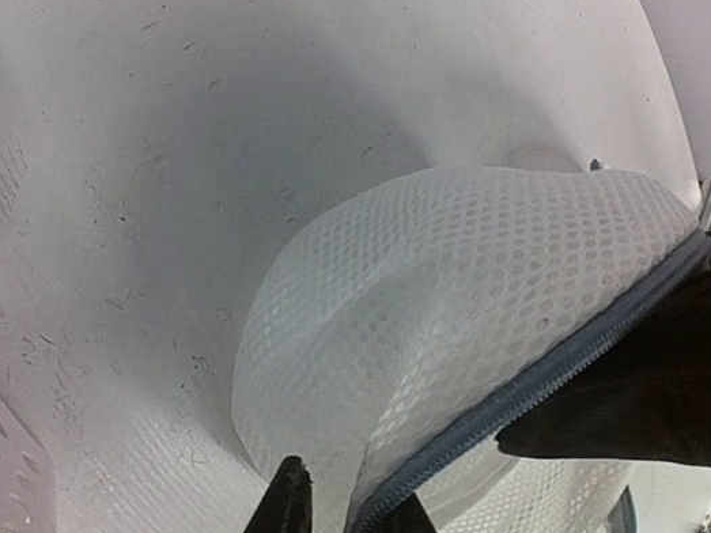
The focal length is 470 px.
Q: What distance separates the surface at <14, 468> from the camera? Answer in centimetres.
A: 9.6 centimetres
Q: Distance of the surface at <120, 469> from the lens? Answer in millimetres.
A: 147 millimetres
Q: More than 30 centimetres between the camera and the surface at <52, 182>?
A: nope
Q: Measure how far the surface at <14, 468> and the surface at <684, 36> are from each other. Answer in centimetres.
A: 63.7 centimetres
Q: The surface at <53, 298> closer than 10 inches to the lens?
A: yep
